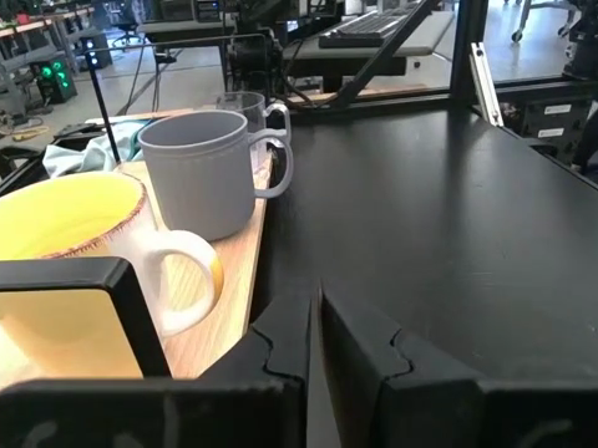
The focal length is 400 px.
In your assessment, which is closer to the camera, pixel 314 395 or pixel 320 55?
pixel 314 395

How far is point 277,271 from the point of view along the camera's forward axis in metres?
0.365

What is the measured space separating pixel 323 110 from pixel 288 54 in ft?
0.962

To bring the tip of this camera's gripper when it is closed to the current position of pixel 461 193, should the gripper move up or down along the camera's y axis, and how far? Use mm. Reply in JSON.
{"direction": "up", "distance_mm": 54}

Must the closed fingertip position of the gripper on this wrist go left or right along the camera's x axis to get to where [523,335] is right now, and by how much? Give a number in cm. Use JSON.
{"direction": "right", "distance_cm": 15.5}

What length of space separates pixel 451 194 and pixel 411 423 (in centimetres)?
44.7

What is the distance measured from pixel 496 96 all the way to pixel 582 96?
0.493ft

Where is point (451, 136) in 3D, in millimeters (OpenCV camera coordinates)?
(224, -129, 608)

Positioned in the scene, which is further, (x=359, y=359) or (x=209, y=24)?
(x=209, y=24)

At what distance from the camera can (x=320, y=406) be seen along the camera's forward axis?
0.250 metres

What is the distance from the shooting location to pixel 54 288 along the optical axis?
3.56 inches

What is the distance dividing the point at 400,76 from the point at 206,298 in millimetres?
865

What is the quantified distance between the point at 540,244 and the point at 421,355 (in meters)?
0.371

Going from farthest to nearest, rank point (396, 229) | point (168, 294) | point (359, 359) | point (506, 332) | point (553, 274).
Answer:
point (396, 229) → point (553, 274) → point (506, 332) → point (168, 294) → point (359, 359)

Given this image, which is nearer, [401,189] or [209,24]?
[401,189]

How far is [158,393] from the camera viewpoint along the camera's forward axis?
34 mm

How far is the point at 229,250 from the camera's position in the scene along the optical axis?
334 millimetres

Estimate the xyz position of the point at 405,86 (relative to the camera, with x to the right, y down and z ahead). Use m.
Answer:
(0.214, -0.278, 0.830)

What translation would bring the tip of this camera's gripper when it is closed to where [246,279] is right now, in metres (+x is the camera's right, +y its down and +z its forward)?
(-0.044, 0.022, 0.195)

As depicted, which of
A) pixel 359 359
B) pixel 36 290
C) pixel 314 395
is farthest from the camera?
pixel 314 395

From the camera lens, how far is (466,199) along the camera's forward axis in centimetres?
45.2

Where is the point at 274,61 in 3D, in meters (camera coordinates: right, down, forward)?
(-0.043, -0.279, 0.694)

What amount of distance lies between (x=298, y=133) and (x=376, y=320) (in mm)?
604

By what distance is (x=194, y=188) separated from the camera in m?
0.308

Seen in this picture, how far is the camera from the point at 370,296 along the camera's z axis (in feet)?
1.090

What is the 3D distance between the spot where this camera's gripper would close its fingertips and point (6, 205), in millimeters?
179

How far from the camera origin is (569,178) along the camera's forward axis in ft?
1.571
